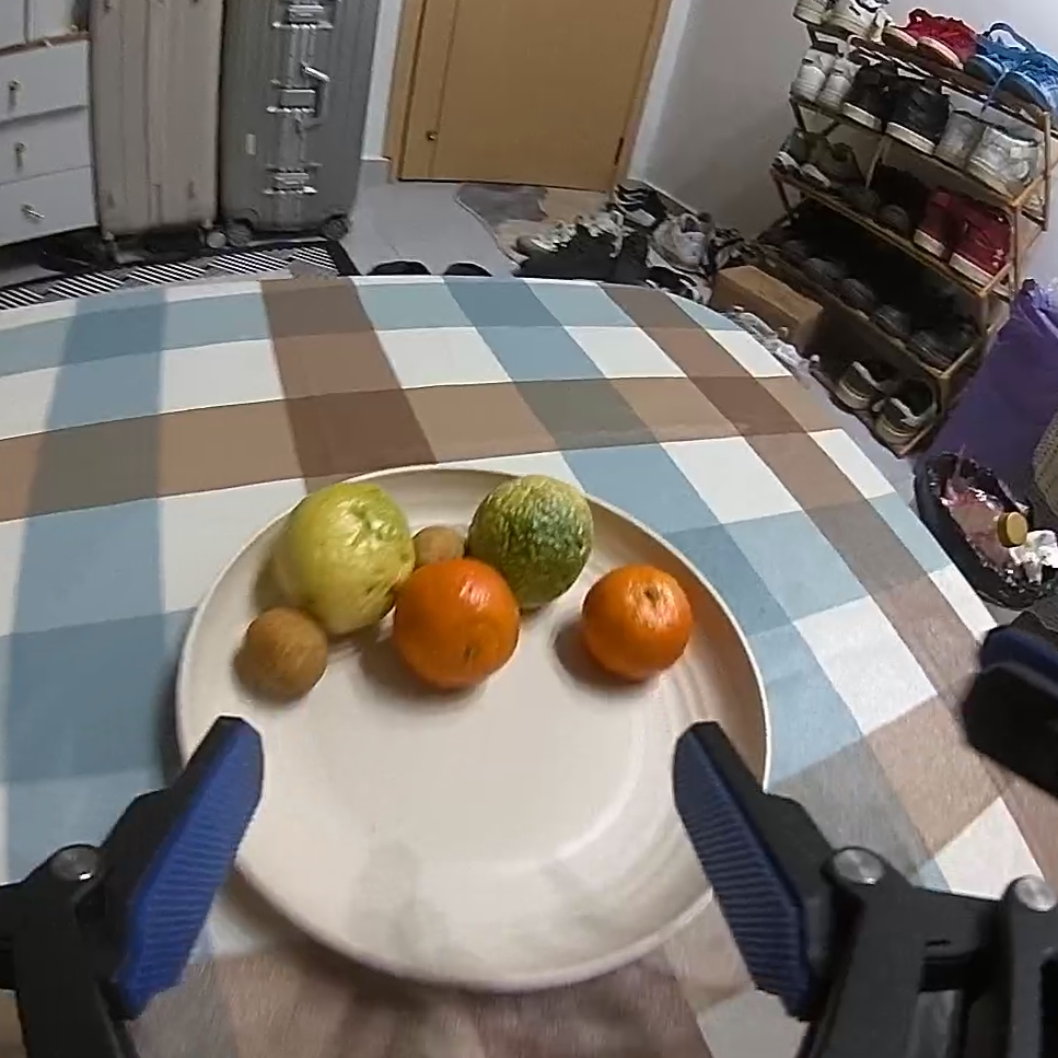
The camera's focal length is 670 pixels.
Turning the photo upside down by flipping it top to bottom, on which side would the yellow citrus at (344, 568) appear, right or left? Left.
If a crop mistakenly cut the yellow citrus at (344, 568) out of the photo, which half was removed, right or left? Left.
